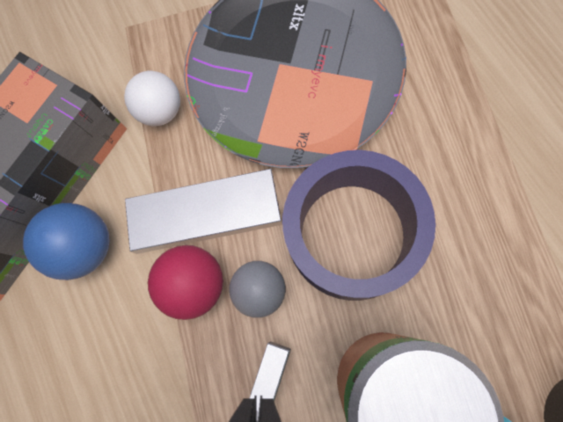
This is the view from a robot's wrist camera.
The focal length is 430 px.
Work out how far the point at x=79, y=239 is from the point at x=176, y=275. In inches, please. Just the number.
3.0
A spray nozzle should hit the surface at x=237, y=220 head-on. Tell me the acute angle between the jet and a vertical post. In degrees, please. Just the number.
0
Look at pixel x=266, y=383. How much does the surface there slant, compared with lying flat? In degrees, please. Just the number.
0
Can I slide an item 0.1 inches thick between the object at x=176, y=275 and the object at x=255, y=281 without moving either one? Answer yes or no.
Yes
